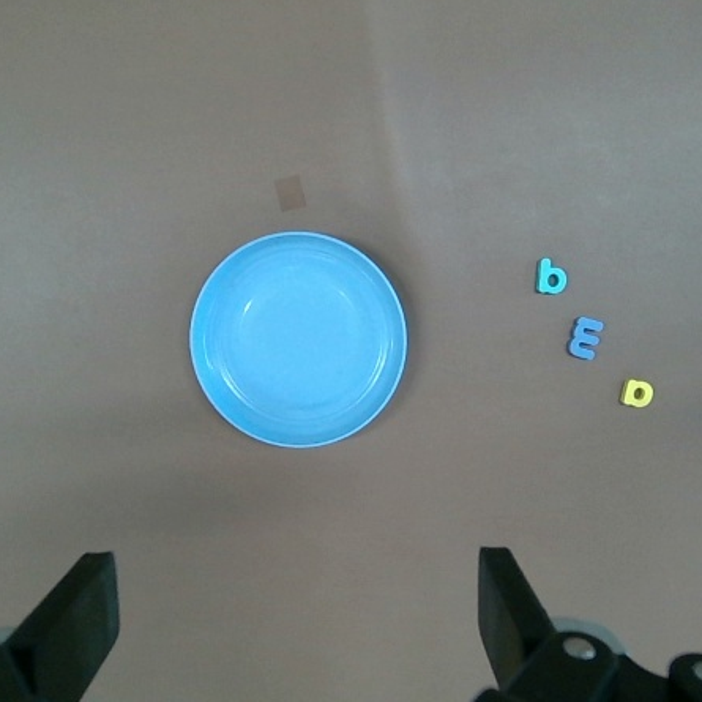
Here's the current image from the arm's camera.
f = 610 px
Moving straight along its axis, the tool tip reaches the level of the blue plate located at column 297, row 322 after 41.4 centimetres.
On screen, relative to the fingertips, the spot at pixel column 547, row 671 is lower.
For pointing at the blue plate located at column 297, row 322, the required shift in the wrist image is up.
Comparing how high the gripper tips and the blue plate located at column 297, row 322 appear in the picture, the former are lower.
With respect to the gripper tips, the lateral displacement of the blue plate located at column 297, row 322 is 3.0 centimetres left.
